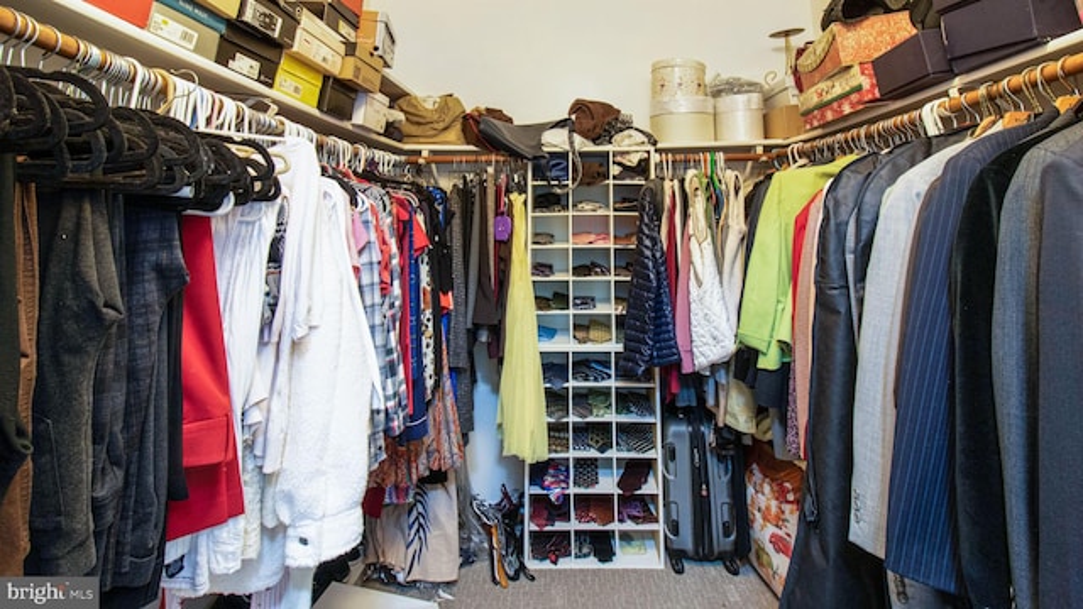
Bigger object, the green garment near (523, 356) or the closet rod near (505, 158)? answer pls -> the closet rod
What's the camera's distance to the black suitcase near (703, 491)? Round it. -> 2.6 m
Which one is closer to the lens, the green garment near (523, 356) or the dark trousers near (70, 376), in this image? -> the dark trousers
Where along the depth axis is the closet rod near (505, 158), counting from the camera? Round it. -> 2.6 m
